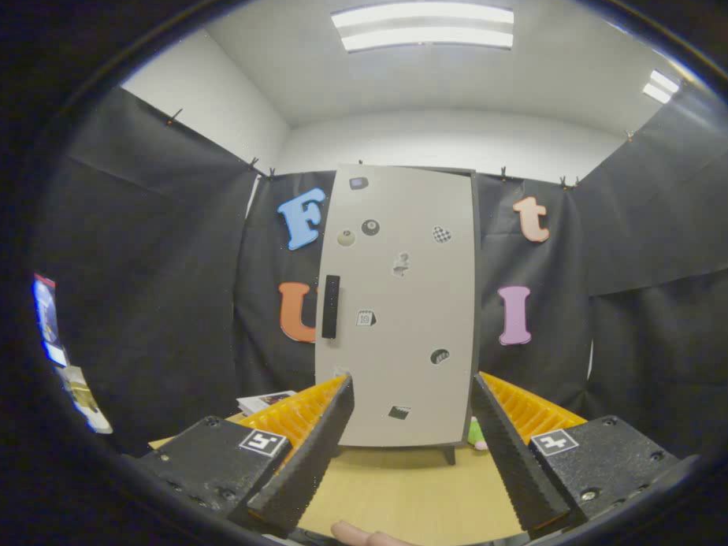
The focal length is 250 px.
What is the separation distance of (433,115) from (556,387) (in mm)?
2390

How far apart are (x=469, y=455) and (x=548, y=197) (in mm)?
1428

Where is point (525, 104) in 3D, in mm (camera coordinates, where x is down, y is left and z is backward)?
(-1728, -1292, -1351)

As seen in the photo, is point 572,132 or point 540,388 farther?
point 572,132

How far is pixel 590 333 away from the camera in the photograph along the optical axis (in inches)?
32.55

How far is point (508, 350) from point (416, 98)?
2.25 m

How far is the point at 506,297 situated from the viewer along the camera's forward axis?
101.4 cm

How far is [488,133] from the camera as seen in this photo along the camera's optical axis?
152.4 cm

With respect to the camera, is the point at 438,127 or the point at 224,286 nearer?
the point at 224,286

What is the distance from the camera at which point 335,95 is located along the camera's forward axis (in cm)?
165.6

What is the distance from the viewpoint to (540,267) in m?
0.98

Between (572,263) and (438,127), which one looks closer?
(572,263)

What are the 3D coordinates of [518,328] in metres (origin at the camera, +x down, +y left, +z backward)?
(0.294, -0.687, -0.969)

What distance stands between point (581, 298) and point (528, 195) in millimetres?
683

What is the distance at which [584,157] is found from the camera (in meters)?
1.25

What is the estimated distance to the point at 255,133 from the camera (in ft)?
5.38

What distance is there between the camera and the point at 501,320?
3.289 ft
